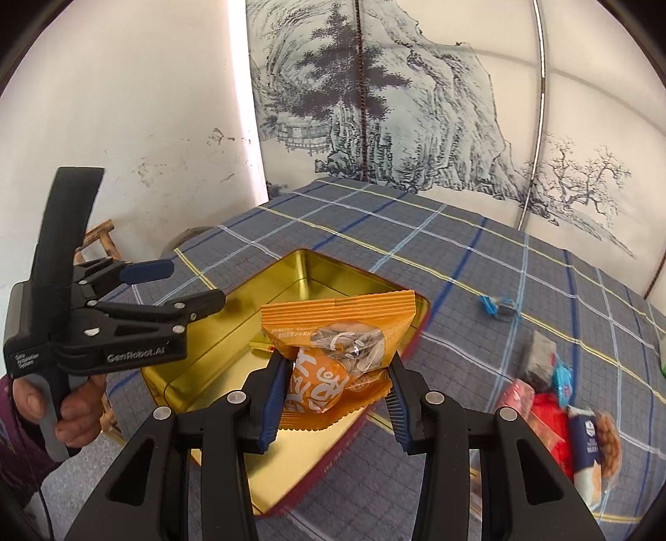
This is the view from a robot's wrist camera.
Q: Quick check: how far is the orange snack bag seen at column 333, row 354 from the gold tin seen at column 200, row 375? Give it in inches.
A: 8.1 in
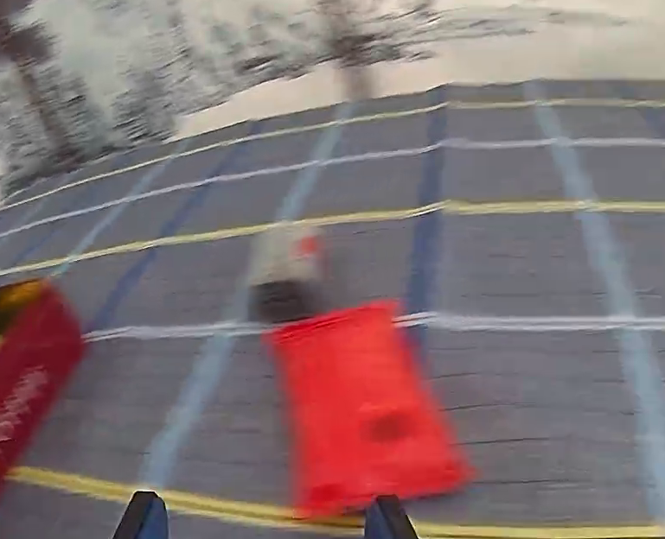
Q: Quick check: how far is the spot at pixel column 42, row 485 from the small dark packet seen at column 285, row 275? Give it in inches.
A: 6.5 in
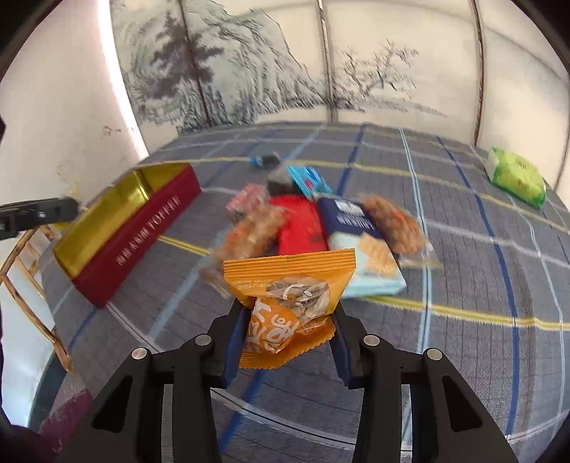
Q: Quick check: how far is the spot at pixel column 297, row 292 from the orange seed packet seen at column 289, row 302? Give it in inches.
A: 0.2 in
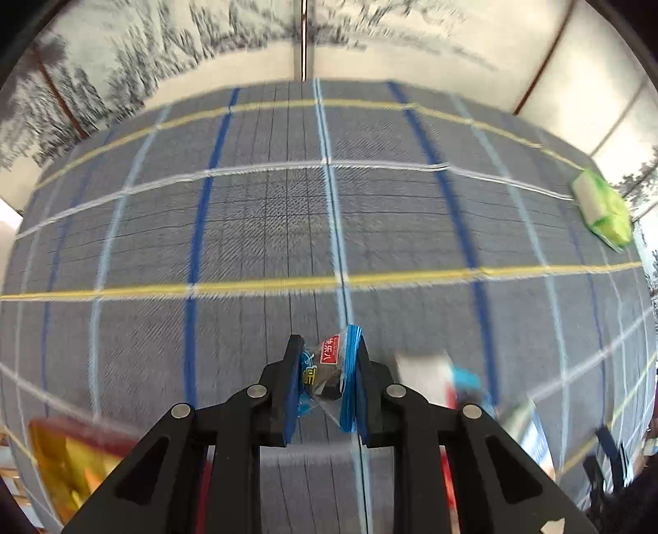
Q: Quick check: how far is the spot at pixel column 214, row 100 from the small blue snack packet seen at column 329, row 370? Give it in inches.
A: 13.2 in
